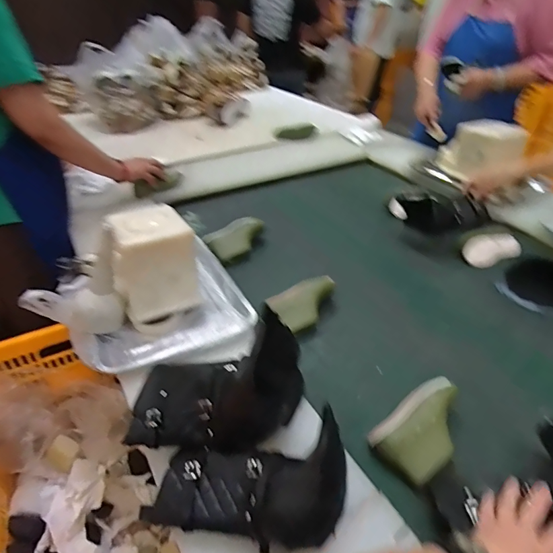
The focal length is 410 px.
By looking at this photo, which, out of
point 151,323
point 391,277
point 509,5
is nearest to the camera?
point 151,323

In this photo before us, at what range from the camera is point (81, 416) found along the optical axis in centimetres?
96.6

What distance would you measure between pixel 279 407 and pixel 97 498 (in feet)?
1.81

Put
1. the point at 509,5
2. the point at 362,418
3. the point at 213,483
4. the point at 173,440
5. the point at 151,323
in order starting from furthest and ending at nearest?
1. the point at 509,5
2. the point at 151,323
3. the point at 362,418
4. the point at 173,440
5. the point at 213,483

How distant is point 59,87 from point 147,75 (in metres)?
0.56

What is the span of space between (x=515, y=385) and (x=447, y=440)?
0.34 m

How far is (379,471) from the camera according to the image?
601 millimetres

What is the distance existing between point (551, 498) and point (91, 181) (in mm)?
1308

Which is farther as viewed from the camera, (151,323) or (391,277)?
(391,277)

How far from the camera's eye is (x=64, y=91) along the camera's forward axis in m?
2.12

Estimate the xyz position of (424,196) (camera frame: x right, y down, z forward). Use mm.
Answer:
(375, -203, 1035)

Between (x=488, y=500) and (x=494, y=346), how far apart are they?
1.528ft

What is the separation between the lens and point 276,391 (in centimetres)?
55.0

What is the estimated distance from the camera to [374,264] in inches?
40.37

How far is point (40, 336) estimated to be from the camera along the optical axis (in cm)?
90.9

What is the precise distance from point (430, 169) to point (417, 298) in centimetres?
70.5

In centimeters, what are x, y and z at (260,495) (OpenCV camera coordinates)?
(-1.8, 24.3, 45.2)

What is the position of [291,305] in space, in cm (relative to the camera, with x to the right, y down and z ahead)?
(3.1, 5.9, 82.1)

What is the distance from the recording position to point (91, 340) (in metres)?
0.73

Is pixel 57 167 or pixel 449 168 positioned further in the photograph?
pixel 449 168

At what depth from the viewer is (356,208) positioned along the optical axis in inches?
47.03

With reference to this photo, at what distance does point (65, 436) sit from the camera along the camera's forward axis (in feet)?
3.12

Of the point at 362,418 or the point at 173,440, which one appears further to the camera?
the point at 362,418
